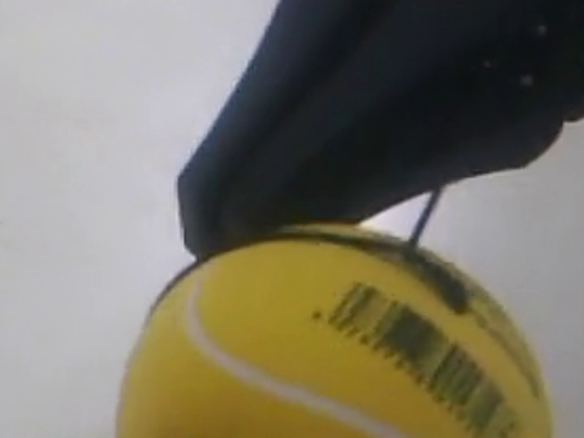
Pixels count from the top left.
The estimated depth of point <369, 41> from the camera is 17.1 centimeters.
The image puts point <377, 119> at a depth of 17.2 centimeters.
The depth of point <28, 142> is 48.9 centimeters.
